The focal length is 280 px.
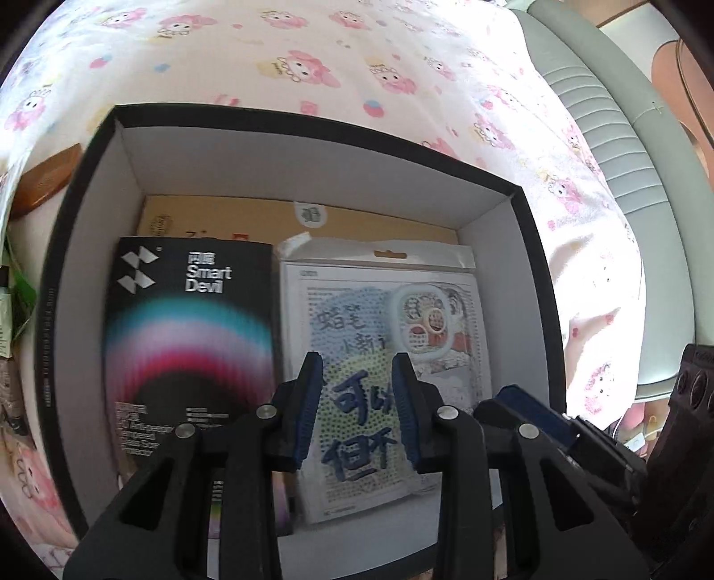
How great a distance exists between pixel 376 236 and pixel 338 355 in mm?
106

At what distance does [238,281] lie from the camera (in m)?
0.152

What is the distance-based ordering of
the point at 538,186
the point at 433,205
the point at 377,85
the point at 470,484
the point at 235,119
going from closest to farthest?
the point at 470,484
the point at 235,119
the point at 433,205
the point at 377,85
the point at 538,186

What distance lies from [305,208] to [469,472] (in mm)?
202

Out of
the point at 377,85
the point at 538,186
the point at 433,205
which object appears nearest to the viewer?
the point at 433,205

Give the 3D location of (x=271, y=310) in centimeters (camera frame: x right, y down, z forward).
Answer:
(-4.9, 1.2, 15.7)

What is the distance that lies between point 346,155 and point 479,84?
52.4 centimetres

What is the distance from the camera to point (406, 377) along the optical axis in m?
0.099

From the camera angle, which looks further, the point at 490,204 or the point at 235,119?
the point at 490,204

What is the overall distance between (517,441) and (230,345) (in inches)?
5.63

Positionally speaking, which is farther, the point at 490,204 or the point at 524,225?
the point at 490,204

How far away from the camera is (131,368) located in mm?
111

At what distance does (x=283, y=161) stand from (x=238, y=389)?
0.145 metres

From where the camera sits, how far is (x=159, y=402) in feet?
0.375

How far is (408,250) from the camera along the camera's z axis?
0.219m

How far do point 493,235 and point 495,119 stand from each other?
349 mm

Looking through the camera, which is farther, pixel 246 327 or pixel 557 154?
pixel 557 154

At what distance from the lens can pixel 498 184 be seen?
21.3 centimetres

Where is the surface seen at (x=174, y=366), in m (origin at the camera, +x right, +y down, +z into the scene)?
(-0.099, 0.042, 0.124)

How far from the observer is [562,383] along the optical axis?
168mm

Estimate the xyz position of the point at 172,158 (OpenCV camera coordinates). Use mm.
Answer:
(-119, -87, 135)

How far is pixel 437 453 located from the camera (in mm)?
65

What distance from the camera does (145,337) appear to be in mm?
120
